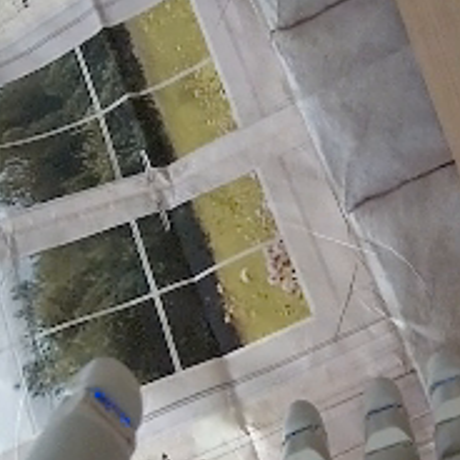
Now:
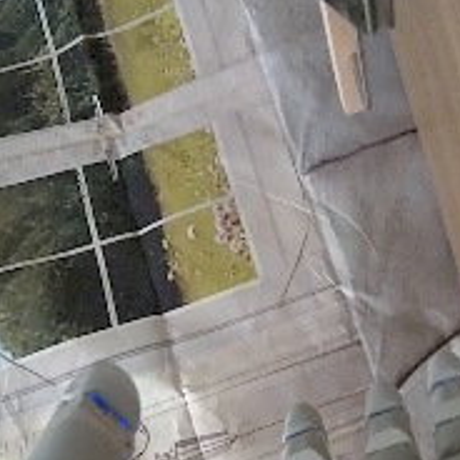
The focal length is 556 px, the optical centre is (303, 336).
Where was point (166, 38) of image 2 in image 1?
[206, 91]
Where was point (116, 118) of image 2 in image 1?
[163, 171]
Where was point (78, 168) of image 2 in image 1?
[132, 221]
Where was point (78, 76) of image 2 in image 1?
[125, 133]
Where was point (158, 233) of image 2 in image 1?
[213, 279]
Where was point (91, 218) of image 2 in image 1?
[147, 269]
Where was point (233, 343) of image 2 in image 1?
[293, 380]
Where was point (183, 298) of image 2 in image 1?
[241, 340]
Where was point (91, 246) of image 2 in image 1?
[149, 295]
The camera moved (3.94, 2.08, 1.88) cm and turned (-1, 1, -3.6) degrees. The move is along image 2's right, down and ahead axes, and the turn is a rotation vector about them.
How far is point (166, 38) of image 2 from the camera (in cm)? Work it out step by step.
In image 1: (206, 91)
Lens distortion: small, but non-square pixels can throw off triangulation
Depth ≈ 52.6 cm
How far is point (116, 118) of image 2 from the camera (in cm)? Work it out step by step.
In image 1: (163, 171)
Lens distortion: small, but non-square pixels can throw off triangulation
Depth ≈ 51.8 cm
